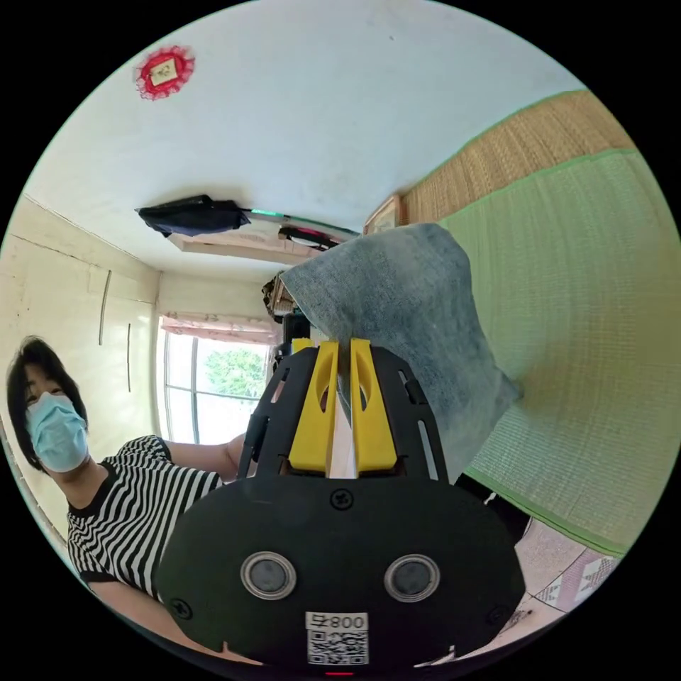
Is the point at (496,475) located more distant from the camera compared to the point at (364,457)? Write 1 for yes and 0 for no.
1
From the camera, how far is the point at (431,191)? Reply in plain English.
61.8 centimetres, roughly.
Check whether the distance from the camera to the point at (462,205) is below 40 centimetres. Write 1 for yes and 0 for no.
0
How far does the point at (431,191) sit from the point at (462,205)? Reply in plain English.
I get 22.4 centimetres.
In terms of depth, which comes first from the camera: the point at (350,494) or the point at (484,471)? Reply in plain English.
The point at (350,494) is closer to the camera.
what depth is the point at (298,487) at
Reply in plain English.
I'd estimate 4.6 centimetres.
